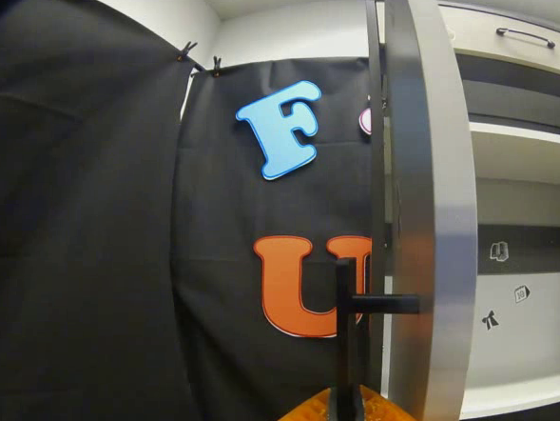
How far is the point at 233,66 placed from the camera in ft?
3.079

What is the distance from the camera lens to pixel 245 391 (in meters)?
0.696

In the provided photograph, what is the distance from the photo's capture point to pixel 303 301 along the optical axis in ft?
2.321

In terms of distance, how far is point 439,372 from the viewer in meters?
0.082

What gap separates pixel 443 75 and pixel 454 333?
12.0 centimetres

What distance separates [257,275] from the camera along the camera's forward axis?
753mm

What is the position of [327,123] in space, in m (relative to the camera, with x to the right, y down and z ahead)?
(0.119, -0.278, 0.804)

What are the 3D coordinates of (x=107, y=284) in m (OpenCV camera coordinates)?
(-0.397, 0.160, 0.581)

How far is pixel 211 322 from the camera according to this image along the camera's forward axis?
2.475 feet

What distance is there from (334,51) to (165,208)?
0.759 m

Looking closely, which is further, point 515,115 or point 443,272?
point 515,115

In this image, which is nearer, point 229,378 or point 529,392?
point 529,392

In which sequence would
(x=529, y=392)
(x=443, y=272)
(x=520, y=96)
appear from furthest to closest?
(x=520, y=96) → (x=529, y=392) → (x=443, y=272)

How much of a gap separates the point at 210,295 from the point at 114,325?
28.3 centimetres

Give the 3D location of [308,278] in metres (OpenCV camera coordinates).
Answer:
(0.067, 0.188, 0.718)

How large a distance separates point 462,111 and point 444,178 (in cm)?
3.5

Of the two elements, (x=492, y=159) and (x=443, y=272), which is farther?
(x=492, y=159)

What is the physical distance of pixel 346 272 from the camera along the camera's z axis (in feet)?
0.382

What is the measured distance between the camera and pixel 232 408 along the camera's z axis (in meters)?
0.695

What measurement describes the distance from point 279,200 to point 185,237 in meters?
0.283

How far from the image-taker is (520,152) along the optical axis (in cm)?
29.9

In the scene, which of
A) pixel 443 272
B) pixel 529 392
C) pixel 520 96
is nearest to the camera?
pixel 443 272

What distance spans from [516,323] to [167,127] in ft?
3.245
